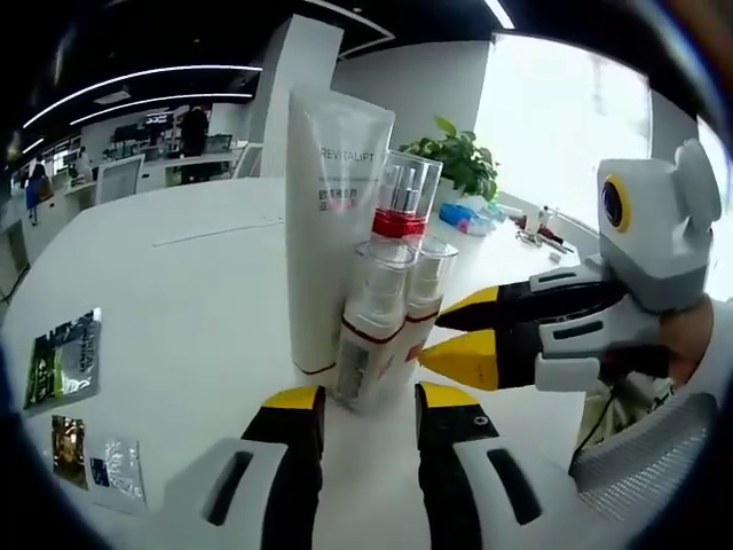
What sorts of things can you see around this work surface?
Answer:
There is a tall squeeze tube, some clear-capped bottles, a leafy plant, small packets and gripper parts on or around the table.
What depth would a depth sensor at the camera report for the point at (217,147)? Answer in a sentence.
Answer:
Seen from the camera, the point at (217,147) lies at a depth of 270.1 cm.
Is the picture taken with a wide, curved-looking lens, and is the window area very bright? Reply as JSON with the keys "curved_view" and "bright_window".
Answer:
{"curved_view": true, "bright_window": true}
Note to self: check how much farther the point at (481,140) is from the camera than the white tube at pixel (333,218). Answer in a sentence.
Answer:
The distance from the camera to the point at (481,140) minus the distance to the white tube at pixel (333,218) comes out to 185.9 cm.
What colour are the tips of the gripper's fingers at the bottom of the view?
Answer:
Yellow and black
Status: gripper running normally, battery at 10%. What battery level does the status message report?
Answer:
10%
How far does the potted plant at pixel (465,162) lie from the point of view of this shot? Answer in a sentence.
Answer:
The potted plant at pixel (465,162) lies at roughly 73.0 cm from the camera.
